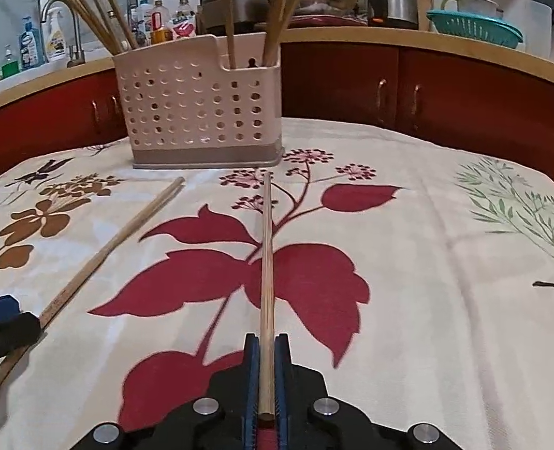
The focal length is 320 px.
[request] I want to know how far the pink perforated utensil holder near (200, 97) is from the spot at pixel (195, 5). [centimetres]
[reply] 131 centimetres.
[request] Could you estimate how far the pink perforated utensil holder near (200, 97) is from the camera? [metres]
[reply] 0.31 metres.
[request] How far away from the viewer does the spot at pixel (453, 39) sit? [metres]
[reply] 0.47 metres.
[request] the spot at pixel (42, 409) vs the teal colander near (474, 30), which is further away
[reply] The teal colander near (474, 30).
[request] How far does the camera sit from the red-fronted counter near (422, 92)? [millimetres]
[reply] 587 millimetres.
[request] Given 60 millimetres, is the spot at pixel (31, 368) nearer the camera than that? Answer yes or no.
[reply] No.
